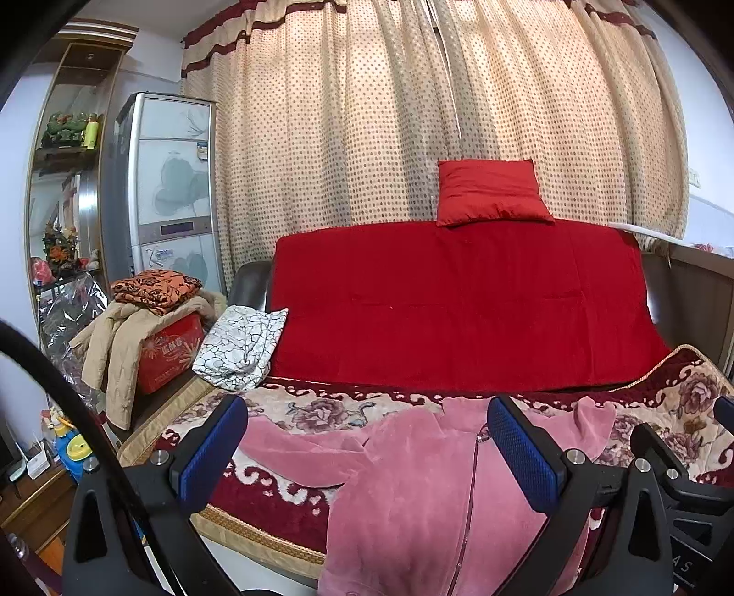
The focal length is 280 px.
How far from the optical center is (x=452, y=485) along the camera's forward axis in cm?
38.2

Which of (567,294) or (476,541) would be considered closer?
(476,541)

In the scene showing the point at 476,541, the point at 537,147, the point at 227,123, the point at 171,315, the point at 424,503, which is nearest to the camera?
the point at 476,541

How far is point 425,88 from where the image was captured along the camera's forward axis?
877 mm

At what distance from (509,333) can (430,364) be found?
24.3 cm

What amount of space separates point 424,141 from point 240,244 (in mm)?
998

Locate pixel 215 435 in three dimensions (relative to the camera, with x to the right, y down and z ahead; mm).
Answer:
(-52, 42, 81)

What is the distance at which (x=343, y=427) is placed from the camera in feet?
1.92

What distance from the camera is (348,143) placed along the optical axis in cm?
102.9

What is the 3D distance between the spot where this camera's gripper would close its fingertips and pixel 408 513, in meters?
0.34

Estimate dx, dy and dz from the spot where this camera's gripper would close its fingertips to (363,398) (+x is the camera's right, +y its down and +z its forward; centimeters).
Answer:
(-0.7, 17.6, 56.2)

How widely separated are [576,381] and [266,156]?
1.50 m

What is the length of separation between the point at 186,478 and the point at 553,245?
961mm

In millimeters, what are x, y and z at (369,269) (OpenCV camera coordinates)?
(12, -149, 912)

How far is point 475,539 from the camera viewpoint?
27.9cm

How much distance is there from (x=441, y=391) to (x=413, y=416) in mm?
169

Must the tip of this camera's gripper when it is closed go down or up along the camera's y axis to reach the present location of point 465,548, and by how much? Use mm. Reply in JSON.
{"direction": "down", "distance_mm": 287}

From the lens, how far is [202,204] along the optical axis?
3.746 ft

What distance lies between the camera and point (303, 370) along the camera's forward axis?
86.8 centimetres

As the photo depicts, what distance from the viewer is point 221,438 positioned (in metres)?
0.09

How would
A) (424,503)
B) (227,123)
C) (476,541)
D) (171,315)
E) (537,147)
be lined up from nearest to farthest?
(476,541)
(424,503)
(171,315)
(537,147)
(227,123)

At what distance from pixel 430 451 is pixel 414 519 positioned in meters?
0.15

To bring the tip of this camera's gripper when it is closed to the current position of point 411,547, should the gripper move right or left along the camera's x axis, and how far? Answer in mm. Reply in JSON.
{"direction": "right", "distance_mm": 63}

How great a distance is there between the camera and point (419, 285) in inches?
33.29

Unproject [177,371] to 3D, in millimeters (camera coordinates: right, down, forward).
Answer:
(-592, 175, 731)

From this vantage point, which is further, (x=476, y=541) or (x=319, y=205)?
(x=319, y=205)

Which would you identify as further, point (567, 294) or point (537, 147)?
point (537, 147)
